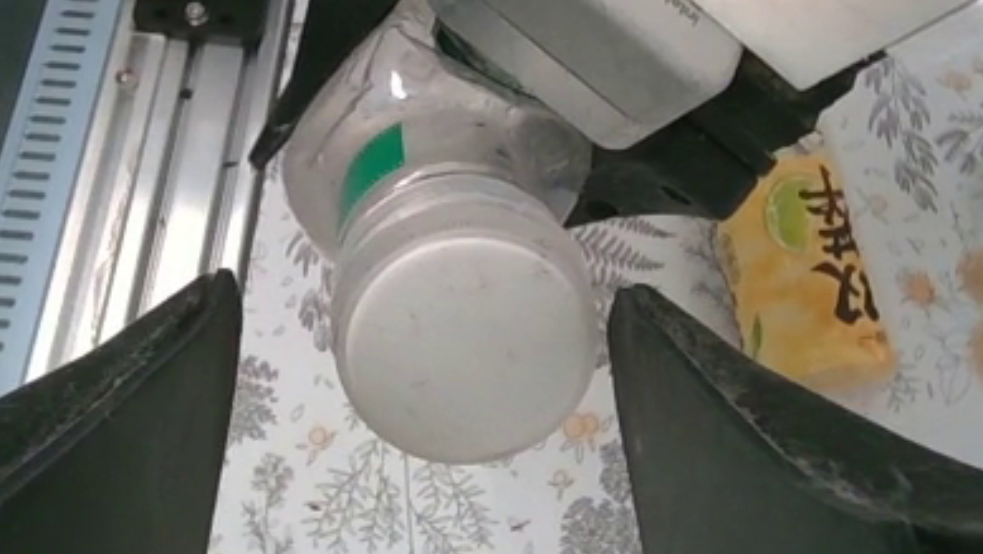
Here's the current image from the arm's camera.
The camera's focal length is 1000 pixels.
Input: To place a cup beside the white cap near column 461, row 317 on the side away from the yellow-labelled bottle near column 809, row 269, should it go left or right of the white cap near column 461, row 317 in the image?
[1] left
[2] right
Output: [1] left
Input: Moving straight from the camera at a steady speed, which of the yellow-labelled bottle near column 809, row 269 or the white cap near column 461, row 317 would be reached sooner?
[1] the yellow-labelled bottle
[2] the white cap
Output: [2] the white cap
Input: Suppose the yellow-labelled bottle near column 809, row 269 stays put and the white cap near column 461, row 317 gets nudged away from it. Seen from the camera, does the white cap near column 461, row 317 slide right or left?
[1] right
[2] left
Output: [2] left
